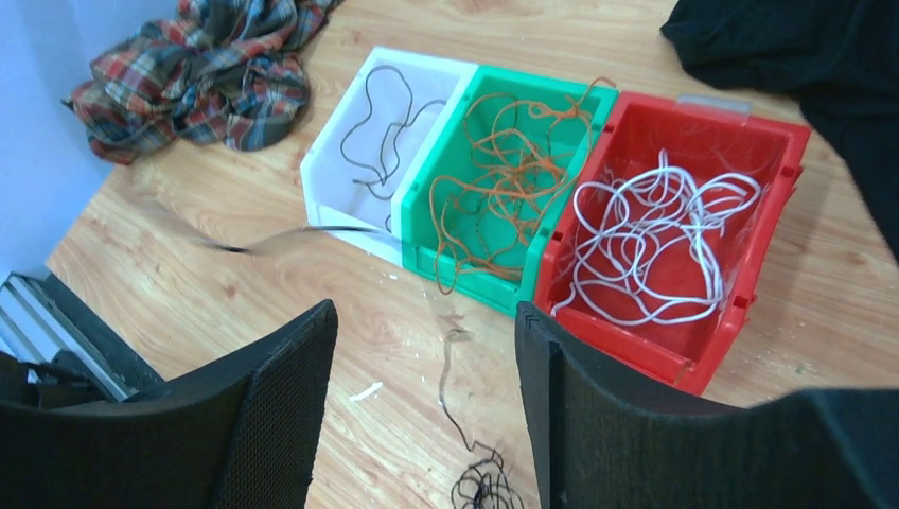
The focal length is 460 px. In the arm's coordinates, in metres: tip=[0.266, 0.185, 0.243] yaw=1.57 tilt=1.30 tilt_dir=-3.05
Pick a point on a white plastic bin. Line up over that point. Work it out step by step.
White plastic bin: pixel (341, 202)
Spot straight below the gripper: (537, 395)
Gap right in the image ≈ -0.178 m
Gap up in the image ≈ 0.193 m
Image right, in the arm's axes = (cos(yaw), sin(yaw)) = (cos(1.57), sin(1.57)) = (0.001, 1.000)
Image up, in the arm's axes = (-sin(yaw), cos(yaw)) = (-1.000, 0.001)
Move = gap right * image right + gap up * image up = -0.178 * (0.001, 1.000) + 0.193 * (-1.000, 0.001) = (-0.193, -0.178) m
New position = tip + move = (0.266, 0.185) + (-0.193, -0.178) = (0.073, 0.007) m
Length of the move = sqrt((-0.193)^2 + (-0.178)^2) = 0.263 m
Lined up to begin with (within 0.02 m)? 0.263 >= 0.02, so no
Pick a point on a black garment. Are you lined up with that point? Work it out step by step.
Black garment: pixel (810, 50)
Spot straight below the gripper: (537, 395)
Gap right in the image ≈ 0.221 m
Gap up in the image ≈ 0.219 m
Image right, in the arm's axes = (cos(yaw), sin(yaw)) = (cos(1.57), sin(1.57)) = (0.001, 1.000)
Image up, in the arm's axes = (-sin(yaw), cos(yaw)) = (-1.000, 0.001)
Move = gap right * image right + gap up * image up = 0.221 * (0.001, 1.000) + 0.219 * (-1.000, 0.001) = (-0.219, 0.221) m
New position = tip + move = (0.266, 0.185) + (-0.219, 0.221) = (0.047, 0.406) m
Length of the move = sqrt((-0.219)^2 + 0.221^2) = 0.311 m
Lined up (within 0.02 m)? 0.311 >= 0.02, so no
